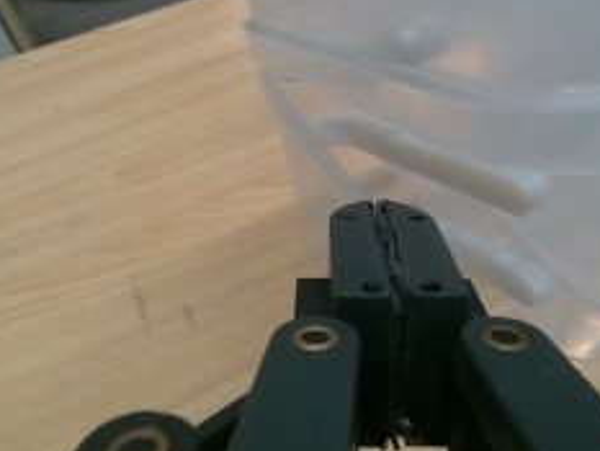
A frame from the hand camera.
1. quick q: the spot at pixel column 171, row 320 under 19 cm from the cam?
No.
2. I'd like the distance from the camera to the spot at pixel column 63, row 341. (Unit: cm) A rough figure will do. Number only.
28
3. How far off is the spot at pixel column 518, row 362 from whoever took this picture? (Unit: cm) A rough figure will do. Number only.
7
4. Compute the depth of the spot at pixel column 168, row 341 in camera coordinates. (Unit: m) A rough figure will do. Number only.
0.27
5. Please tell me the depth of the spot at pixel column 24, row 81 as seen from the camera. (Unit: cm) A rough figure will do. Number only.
42
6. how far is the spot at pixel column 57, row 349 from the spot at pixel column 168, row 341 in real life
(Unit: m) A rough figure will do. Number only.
0.05
